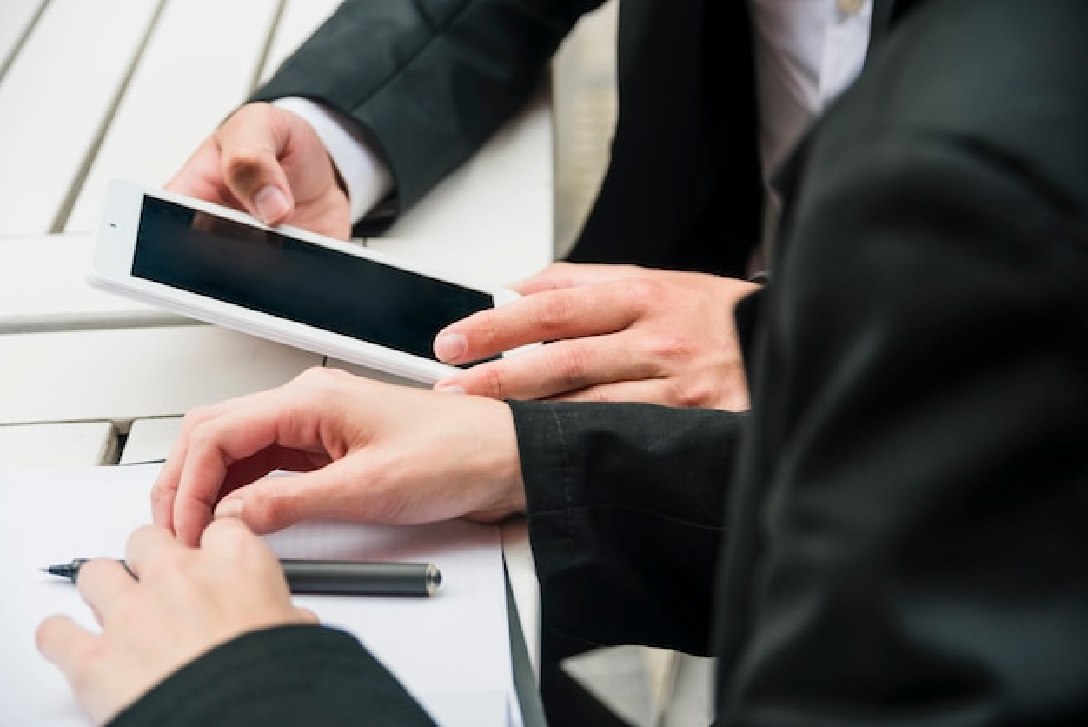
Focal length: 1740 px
Question: Which one is more in the foreground, the white shirt cuff or the white tablet @ 280,282?
Answer: the white tablet

Question: How long is the black pen @ 331,576 in reality?
Answer: 5.7 inches

Question: How wide is the black pen @ 331,576 where the fingers would close on it?
Answer: 0.4 inches

Question: Tell me the distance from the camera to the black pen @ 331,576.
Answer: 24.9 inches

Question: What's the real length of the white tablet @ 280,282, longest dimension?
Answer: 6.9 inches

